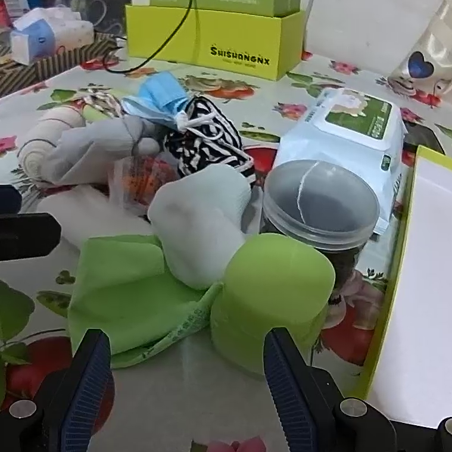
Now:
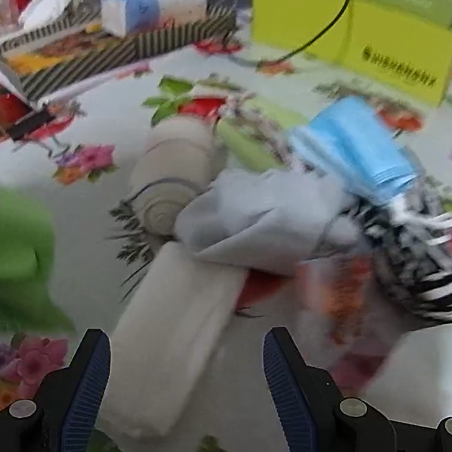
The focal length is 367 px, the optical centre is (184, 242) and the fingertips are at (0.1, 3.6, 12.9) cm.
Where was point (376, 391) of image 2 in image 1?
[155, 229]
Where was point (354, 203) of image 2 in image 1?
[158, 129]
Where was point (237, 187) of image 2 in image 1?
[73, 134]
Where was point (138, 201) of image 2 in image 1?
[23, 153]
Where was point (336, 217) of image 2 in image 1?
[141, 138]
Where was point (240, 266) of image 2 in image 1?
[82, 180]
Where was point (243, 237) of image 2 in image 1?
[80, 164]
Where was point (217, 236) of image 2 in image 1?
[66, 168]
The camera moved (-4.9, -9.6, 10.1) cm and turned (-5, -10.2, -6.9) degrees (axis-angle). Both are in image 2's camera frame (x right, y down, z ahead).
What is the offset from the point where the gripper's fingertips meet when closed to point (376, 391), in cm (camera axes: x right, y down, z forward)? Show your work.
In image 1: (155, 229)
Lens distortion: too large to triangulate
Depth ≈ 11.9 cm
Right of the camera ≈ 7.4 cm
Down from the camera ≈ 5.7 cm
From the fingertips = (right, down, depth) - fingertips = (7.4, 5.7, 11.9) - (0.1, 3.6, 12.9) = (7.3, 2.1, -1.0) cm
If I closed now, would that point be between the fingertips? no
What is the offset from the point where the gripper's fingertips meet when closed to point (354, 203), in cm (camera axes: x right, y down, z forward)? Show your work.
In image 1: (158, 129)
Lens distortion: too large to triangulate
Depth ≈ 17.6 cm
Right of the camera ≈ 8.9 cm
Down from the camera ≈ -2.0 cm
From the fingertips = (right, down, depth) - fingertips = (8.9, -2.0, 17.6) - (0.1, 3.6, 12.9) = (8.8, -5.6, 4.7) cm
If I closed now, would that point be between the fingertips? no
